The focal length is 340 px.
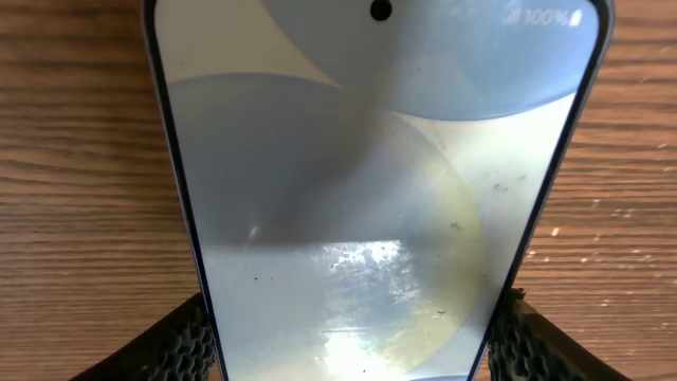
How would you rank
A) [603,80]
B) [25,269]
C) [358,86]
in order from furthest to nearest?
[25,269] > [603,80] > [358,86]

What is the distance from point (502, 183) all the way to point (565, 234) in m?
0.06

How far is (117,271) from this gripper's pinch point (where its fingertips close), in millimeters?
75

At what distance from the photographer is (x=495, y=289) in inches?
3.35

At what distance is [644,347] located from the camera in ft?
0.48

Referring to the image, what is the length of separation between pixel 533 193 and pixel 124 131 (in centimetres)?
9.9

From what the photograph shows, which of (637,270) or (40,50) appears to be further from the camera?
(637,270)

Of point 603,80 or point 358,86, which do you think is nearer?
point 358,86

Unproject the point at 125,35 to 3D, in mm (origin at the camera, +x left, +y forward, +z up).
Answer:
(47, 75, 34)

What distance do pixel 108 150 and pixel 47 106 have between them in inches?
0.63

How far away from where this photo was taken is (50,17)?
0.07m

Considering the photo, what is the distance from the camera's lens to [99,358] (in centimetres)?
13.8

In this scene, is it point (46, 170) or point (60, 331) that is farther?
point (60, 331)

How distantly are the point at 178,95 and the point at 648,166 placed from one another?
4.90 inches

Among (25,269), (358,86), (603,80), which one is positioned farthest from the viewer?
(25,269)

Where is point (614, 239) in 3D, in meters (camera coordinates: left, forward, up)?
(-0.091, 0.113, -0.016)

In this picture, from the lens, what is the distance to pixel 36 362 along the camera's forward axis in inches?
5.43

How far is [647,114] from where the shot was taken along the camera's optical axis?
89mm

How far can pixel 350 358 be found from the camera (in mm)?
96

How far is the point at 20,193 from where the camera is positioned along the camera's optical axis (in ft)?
0.31

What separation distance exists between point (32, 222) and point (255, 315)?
7.5 centimetres

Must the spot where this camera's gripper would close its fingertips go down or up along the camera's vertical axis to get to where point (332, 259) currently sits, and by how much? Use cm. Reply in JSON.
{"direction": "up", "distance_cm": 1.8}

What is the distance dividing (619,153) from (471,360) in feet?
0.23

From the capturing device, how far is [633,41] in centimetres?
8.0

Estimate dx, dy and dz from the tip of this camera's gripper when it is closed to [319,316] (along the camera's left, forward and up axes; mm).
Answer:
(4, -7, 1)

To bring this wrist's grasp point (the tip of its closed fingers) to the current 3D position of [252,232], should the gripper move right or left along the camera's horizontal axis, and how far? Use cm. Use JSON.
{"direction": "left", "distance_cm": 1.8}

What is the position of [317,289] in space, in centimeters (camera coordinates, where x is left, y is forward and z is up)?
(0.5, 8.4, -2.4)
